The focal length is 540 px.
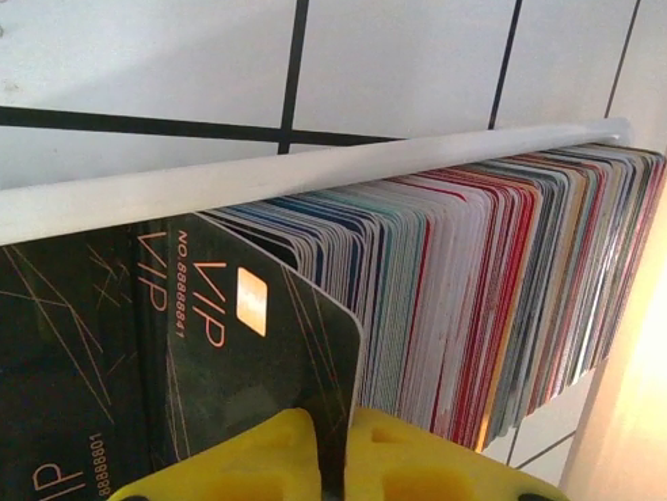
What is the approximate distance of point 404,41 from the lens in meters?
0.170

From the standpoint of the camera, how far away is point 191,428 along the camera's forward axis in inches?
4.53

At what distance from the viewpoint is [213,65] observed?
5.13 inches

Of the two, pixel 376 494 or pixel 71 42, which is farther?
pixel 71 42

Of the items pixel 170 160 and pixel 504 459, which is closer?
pixel 170 160

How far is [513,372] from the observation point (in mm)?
163

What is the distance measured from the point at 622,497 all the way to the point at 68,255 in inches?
17.89

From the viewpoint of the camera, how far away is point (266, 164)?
10.5cm

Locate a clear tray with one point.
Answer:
[223,188]

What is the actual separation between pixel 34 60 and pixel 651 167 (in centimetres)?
18.9

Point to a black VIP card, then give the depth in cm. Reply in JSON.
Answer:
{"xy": [223, 344], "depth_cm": 9.9}

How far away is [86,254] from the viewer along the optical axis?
0.110 meters

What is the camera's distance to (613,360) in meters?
0.414

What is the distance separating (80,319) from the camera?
113 millimetres

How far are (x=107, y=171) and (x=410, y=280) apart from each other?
73 mm

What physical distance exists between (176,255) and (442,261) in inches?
2.26

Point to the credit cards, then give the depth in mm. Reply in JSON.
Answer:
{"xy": [494, 291], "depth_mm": 140}

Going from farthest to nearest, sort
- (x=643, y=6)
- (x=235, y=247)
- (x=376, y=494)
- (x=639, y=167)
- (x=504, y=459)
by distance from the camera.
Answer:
(x=504, y=459) → (x=643, y=6) → (x=639, y=167) → (x=235, y=247) → (x=376, y=494)

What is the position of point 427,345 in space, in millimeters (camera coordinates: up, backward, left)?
(-22, -127, -22)

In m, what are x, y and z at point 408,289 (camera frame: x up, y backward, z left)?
(-0.008, -0.115, -0.016)
